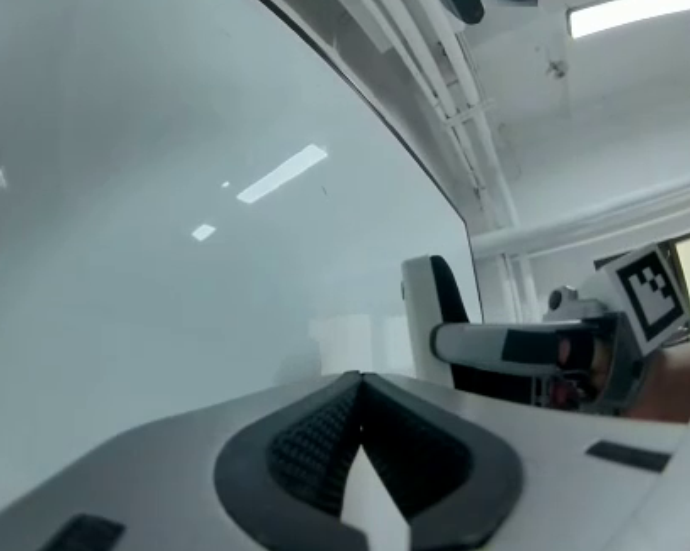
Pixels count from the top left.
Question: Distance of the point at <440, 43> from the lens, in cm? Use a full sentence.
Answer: In camera coordinates, the point at <440, 43> has a depth of 124.2 cm.

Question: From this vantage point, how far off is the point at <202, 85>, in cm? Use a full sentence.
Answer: From the viewpoint of this photo, the point at <202, 85> is 16.5 cm away.

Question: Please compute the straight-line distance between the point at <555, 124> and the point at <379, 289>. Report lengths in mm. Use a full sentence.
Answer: The estimated distance from the point at <379, 289> to the point at <555, 124> is 3225 mm.

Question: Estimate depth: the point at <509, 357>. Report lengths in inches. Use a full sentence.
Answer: The point at <509, 357> has a depth from the camera of 5.3 in.

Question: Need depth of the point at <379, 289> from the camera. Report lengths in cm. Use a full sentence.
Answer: From where the picture was taken, the point at <379, 289> is about 31.9 cm away.

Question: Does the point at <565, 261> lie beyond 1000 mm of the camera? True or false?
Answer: True.

